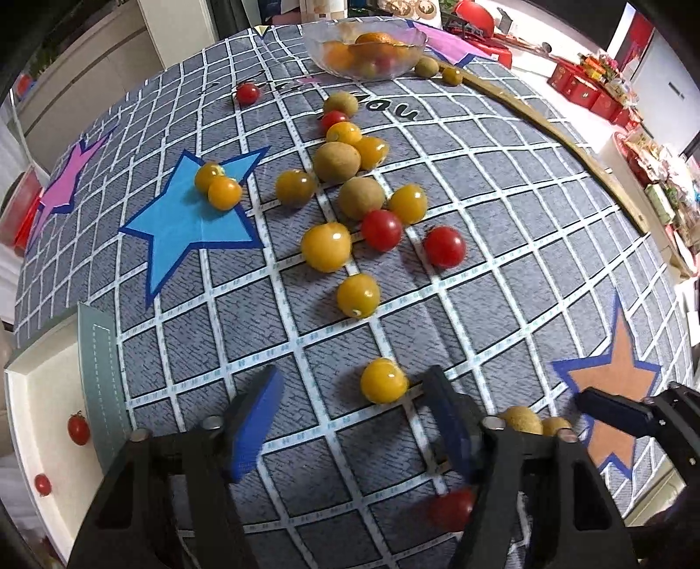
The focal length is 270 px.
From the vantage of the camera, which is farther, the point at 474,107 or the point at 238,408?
the point at 474,107

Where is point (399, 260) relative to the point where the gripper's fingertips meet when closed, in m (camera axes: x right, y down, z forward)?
(0.025, -0.055, 0.009)

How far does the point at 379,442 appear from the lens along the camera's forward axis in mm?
112

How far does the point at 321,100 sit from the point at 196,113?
0.13 m

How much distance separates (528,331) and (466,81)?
27.0cm

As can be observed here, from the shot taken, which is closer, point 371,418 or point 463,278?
point 371,418

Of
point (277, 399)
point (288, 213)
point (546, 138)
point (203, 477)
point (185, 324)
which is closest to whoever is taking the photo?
point (203, 477)

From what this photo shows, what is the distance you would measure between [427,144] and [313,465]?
0.697ft

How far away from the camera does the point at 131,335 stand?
0.12 m

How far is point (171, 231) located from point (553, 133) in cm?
35.3

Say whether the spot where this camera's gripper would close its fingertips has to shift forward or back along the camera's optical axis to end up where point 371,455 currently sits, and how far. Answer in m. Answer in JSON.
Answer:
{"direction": "back", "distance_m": 0.020}

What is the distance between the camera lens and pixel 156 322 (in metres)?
0.13

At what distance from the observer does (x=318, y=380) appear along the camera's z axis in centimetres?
12.1

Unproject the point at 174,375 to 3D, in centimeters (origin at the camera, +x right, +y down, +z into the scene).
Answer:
(-9.7, 4.2, 12.0)

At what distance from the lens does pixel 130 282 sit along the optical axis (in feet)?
0.45

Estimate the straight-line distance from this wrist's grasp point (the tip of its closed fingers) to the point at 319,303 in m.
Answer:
0.04

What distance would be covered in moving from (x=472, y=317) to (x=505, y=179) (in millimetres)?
113

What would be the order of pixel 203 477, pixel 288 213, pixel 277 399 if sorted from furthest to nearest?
pixel 288 213, pixel 277 399, pixel 203 477

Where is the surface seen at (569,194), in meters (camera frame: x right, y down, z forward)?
(0.185, -0.089, 0.161)

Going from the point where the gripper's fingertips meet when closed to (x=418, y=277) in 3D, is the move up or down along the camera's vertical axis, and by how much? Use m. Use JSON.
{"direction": "up", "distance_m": 0.046}

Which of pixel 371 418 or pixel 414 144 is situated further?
pixel 414 144

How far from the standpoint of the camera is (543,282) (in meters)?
0.14

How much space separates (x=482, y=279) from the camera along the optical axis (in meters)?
0.14

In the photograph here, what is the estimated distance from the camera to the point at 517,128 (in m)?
0.18

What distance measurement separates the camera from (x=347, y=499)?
4.06 inches

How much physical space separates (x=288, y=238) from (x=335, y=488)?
0.435ft

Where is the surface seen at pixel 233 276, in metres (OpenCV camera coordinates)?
(-0.065, -0.012, 0.137)
